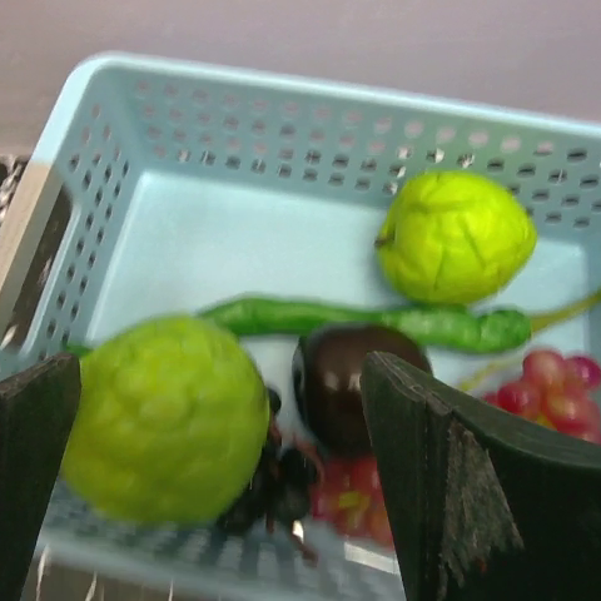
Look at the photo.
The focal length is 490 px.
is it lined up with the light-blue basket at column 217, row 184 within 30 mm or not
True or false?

False

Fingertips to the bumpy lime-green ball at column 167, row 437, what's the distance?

28 mm

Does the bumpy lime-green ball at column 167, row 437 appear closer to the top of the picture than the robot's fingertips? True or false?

False

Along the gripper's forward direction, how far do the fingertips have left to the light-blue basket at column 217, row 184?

164 mm

